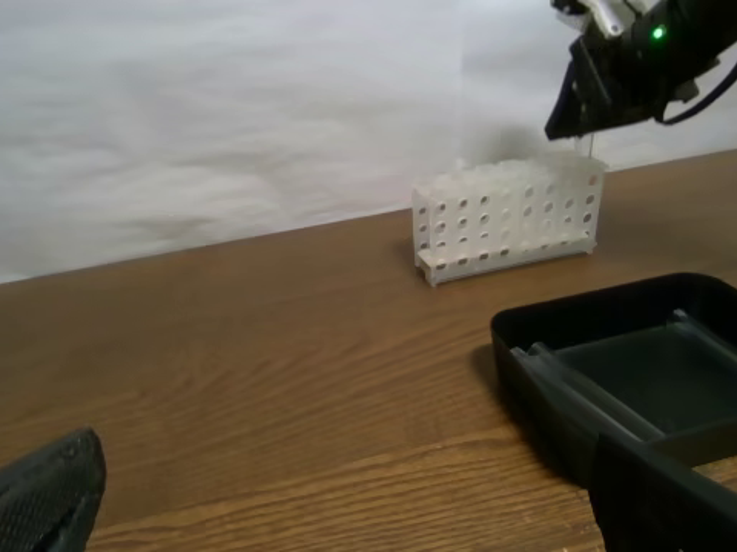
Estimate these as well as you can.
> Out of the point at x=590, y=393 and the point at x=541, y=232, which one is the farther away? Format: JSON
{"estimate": "point at x=541, y=232"}
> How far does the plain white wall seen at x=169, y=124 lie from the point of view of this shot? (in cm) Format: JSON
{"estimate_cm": 54.5}
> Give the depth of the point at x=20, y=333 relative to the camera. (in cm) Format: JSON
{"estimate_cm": 47.5}
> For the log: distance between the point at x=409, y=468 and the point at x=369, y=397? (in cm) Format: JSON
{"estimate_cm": 6.9}
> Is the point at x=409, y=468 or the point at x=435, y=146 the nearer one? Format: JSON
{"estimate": "point at x=409, y=468"}
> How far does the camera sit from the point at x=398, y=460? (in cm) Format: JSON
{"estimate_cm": 31.1}
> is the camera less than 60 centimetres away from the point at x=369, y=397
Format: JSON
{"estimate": true}
